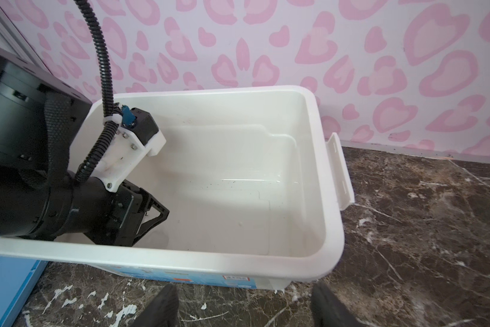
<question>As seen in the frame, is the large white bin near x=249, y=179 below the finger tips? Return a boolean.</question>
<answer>False</answer>
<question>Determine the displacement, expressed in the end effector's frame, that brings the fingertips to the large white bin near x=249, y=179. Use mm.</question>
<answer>Right 18mm, down 92mm, forward 294mm</answer>
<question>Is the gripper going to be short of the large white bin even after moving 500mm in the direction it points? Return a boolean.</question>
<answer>False</answer>
